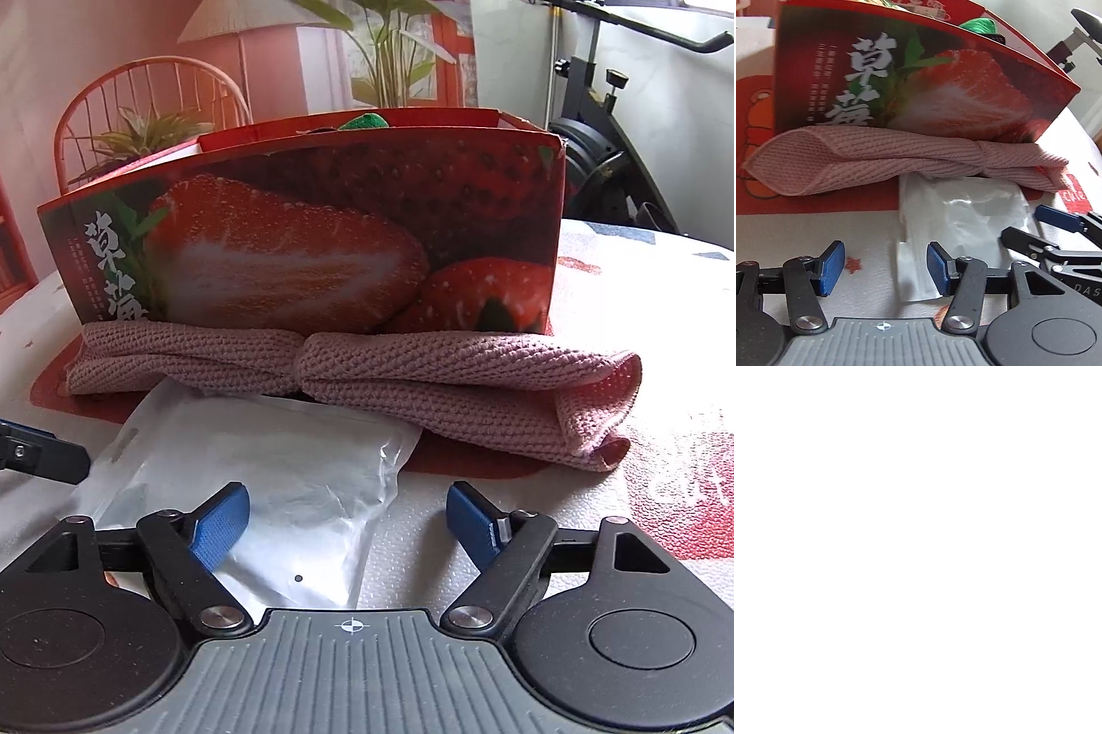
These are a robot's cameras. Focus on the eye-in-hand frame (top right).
How far does the red strawberry box at (924,92) lie from the point of view of this shot?
0.167 metres
How far does the pink knitted cloth at (889,160) lie from the point of view of this shot?
0.170 metres
How far does pixel (817,97) lie from the point of view of this shot?
0.141 metres
How far does the white plastic pouch at (958,215) lie from the point of view of this shot?
0.197 metres
How far does pixel (997,196) lie from the point of view of this shot?
0.222 metres
How far does pixel (892,197) lie from the point of view of this shot?
0.190 metres
how far apart the red strawberry box at (924,92) and the pink knitted cloth at (889,160)
0.053 metres
